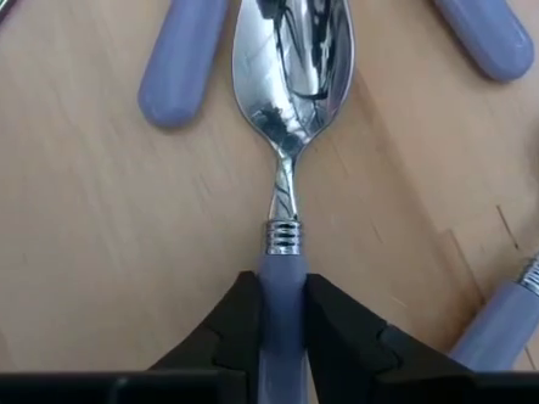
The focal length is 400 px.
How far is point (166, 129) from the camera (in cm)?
10.6
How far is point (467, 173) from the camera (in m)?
0.109
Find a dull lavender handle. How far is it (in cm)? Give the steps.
Location: (494, 338)
Endpoints: (477, 315), (524, 345)
Size in pixels = √((524 - 477)² + (345 - 315)²) = 56 px
True size ≈ 1.4 cm
Distance = focal length · true size / size in pixels = 400 · 1.4 / 56 = 10.0 cm
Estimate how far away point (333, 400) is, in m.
0.079
